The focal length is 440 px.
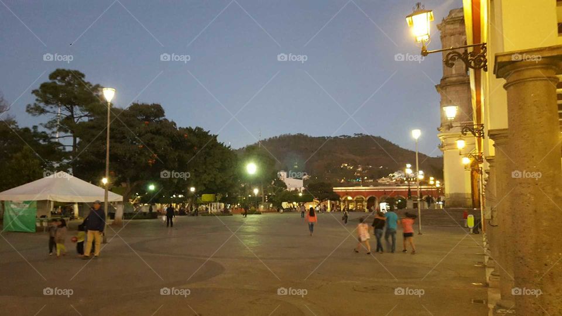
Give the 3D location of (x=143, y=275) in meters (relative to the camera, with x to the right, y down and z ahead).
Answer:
(-3.01, 2.58, 9.56)

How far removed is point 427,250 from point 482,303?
8.09 m

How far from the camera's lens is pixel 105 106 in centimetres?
3105

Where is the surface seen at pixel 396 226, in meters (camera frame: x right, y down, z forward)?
(3.90, 2.31, 14.84)

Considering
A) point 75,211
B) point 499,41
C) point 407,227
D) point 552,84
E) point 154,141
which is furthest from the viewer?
point 75,211

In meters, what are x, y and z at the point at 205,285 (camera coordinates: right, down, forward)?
(-1.48, 2.52, 8.62)

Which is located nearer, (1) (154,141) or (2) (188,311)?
(2) (188,311)

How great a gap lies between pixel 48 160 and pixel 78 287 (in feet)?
106

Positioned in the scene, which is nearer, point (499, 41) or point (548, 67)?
point (548, 67)

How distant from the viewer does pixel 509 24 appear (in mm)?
5164

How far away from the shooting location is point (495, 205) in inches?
360

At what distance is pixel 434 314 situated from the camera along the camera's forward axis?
264 inches

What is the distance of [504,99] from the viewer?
24.0ft

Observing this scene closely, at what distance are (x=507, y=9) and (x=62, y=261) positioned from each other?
38.9 ft

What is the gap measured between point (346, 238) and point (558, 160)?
670 inches

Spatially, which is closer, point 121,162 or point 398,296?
point 398,296

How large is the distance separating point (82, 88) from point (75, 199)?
18.4 metres

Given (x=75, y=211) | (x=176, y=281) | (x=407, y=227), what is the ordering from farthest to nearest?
(x=75, y=211)
(x=407, y=227)
(x=176, y=281)

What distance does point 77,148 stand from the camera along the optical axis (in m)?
29.8

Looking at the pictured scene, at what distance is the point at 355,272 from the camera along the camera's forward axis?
34.2ft

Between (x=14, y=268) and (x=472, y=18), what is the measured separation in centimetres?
1254

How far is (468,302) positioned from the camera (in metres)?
7.49

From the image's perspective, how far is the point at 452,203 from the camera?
42656 millimetres
